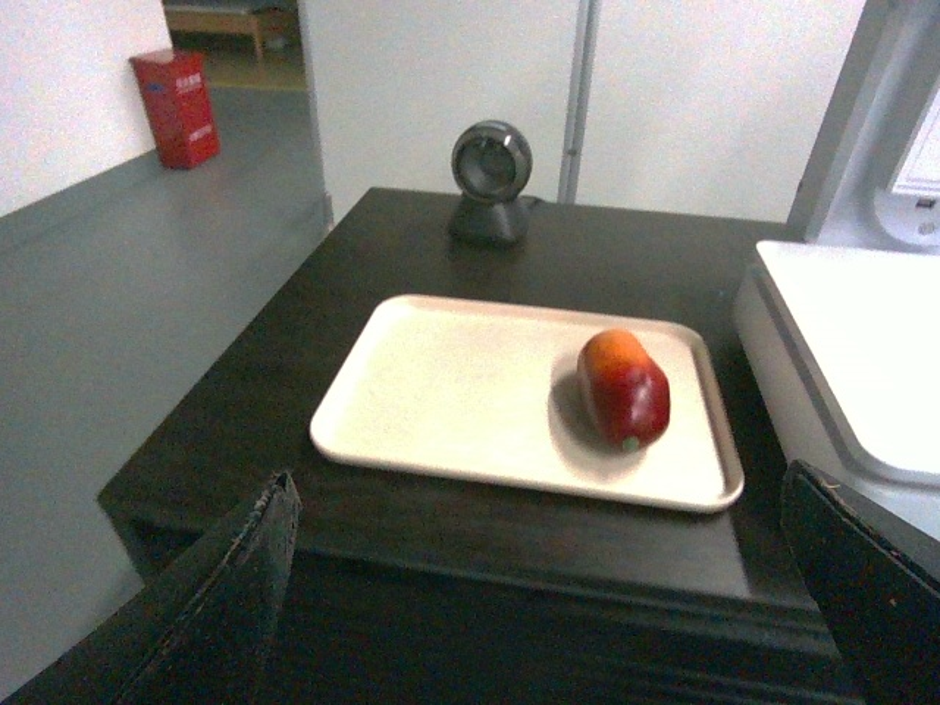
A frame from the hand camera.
[request] what's the forward distance to the beige tray from the fingertips along the gripper's axis
Tell me briefly.
[reply] 328 millimetres ahead.
[request] Tell me the sideways offset of the beige tray relative to the end effector. Tell me briefly.
[reply] That's 34 millimetres to the left.
